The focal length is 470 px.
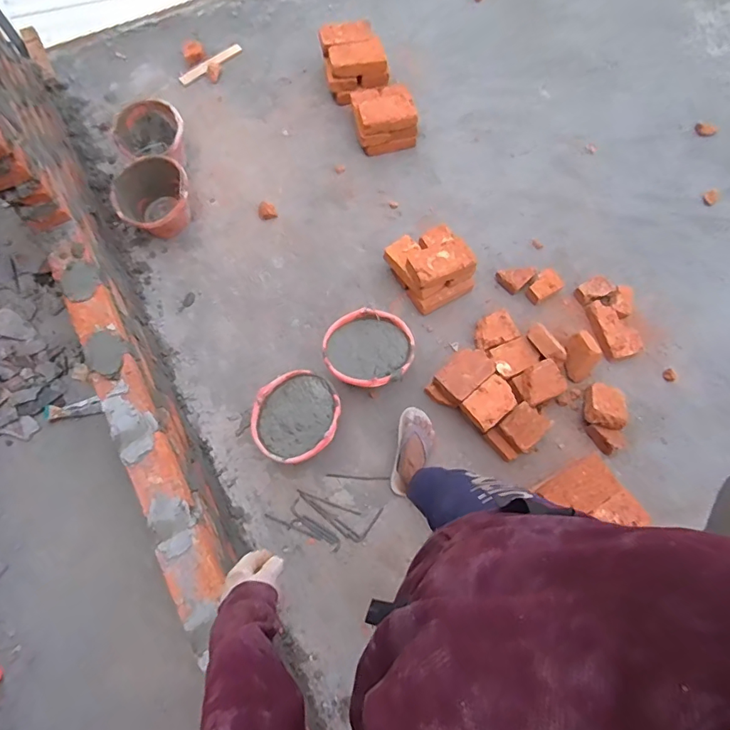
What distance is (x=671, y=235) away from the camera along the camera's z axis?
1.629 m

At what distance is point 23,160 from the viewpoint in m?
1.131

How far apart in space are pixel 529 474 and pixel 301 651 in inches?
31.22

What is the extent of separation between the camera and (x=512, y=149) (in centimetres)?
172.7

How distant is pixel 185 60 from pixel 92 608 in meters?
1.908

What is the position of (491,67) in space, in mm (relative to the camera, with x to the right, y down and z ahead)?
(487, -1146, 1809)

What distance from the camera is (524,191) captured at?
1.679m

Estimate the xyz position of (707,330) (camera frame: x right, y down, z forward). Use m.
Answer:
(1.110, -0.111, 1.522)

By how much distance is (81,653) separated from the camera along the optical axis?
1.255 m

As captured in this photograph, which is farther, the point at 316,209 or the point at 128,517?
the point at 316,209

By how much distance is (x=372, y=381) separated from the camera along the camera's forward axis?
1.316 metres

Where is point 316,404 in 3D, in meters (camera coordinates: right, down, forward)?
(-0.134, 0.110, 1.295)

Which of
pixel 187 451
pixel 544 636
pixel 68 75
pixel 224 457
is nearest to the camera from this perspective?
pixel 544 636

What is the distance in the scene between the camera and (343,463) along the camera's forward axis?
1380 millimetres

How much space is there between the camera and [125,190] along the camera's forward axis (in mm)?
1500

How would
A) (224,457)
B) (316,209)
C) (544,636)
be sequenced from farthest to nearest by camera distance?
(316,209) > (224,457) > (544,636)

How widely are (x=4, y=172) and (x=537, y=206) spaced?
156.2 cm

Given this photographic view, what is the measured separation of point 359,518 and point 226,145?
4.583 ft

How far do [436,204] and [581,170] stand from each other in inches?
22.18

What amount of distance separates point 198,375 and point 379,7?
5.290 feet

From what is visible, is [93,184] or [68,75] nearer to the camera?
[93,184]

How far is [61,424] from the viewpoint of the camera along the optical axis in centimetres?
139.6

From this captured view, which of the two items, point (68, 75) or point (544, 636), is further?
point (68, 75)
